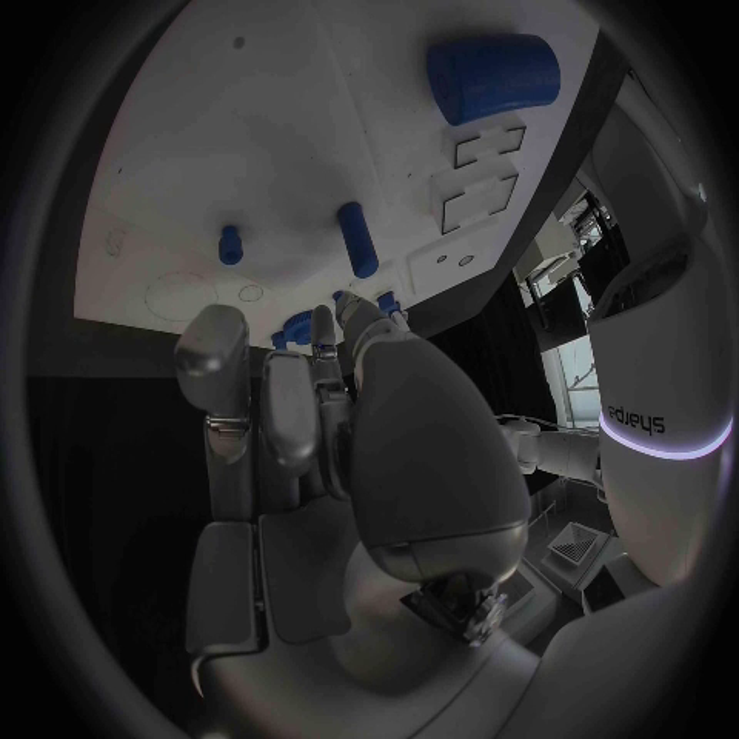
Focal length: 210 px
**Need to know the nearer one: point (307, 150) or point (288, 265).**
point (307, 150)

**Quick one: depth of point (511, 379)? Measure in cm.**
about 140.0 centimeters

**Is point (396, 202) at a shallower depth than point (513, 324)?**
yes

**How far is it from point (260, 183) over to point (511, 379)? Measure in cm.**
about 180.5 centimeters

